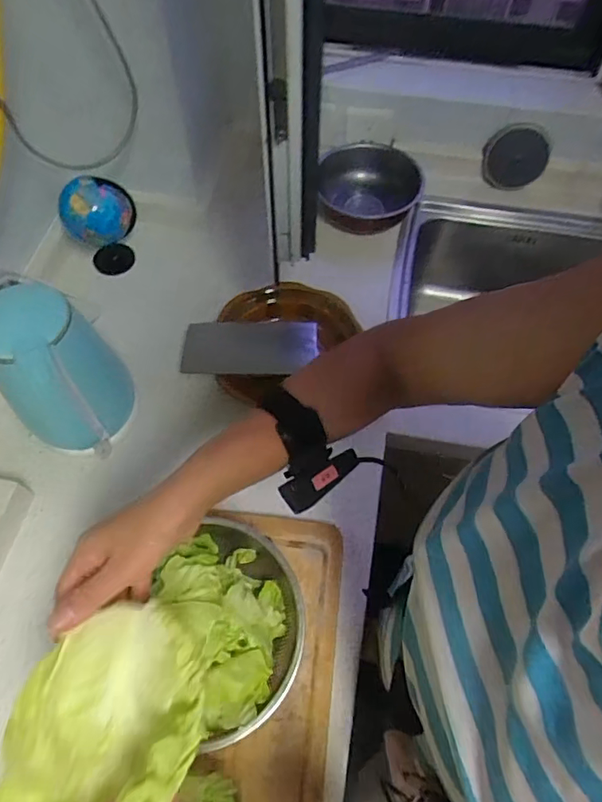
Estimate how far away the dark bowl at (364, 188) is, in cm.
92.9
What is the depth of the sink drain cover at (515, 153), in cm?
92.9
